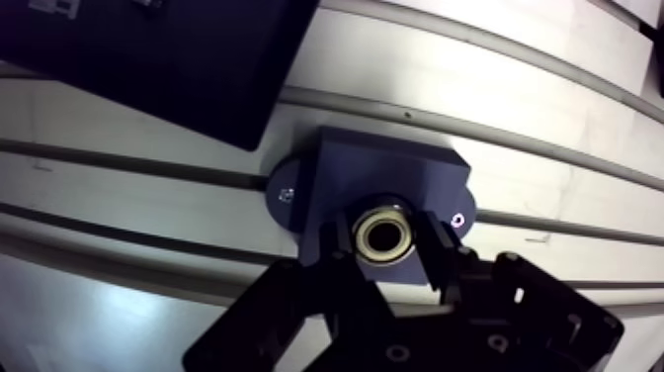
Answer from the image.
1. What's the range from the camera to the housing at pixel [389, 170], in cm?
approx. 17.4 cm
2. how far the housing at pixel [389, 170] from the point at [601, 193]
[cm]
approx. 17.1 cm
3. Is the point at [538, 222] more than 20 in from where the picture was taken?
no
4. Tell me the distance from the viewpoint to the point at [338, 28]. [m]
approx. 0.168 m
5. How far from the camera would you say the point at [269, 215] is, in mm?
approx. 212 mm
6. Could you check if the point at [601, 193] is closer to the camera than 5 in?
no
